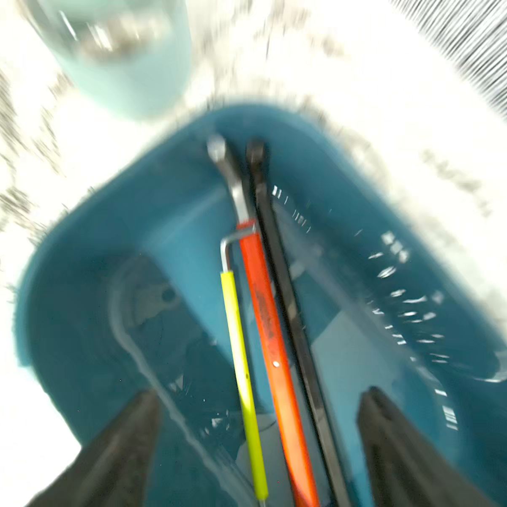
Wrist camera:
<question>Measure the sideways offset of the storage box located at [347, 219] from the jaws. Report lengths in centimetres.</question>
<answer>Right by 5 centimeters</answer>
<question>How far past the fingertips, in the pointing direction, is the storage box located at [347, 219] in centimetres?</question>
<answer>9 centimeters</answer>
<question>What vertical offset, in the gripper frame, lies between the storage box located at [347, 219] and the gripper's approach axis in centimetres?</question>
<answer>Up by 3 centimeters</answer>
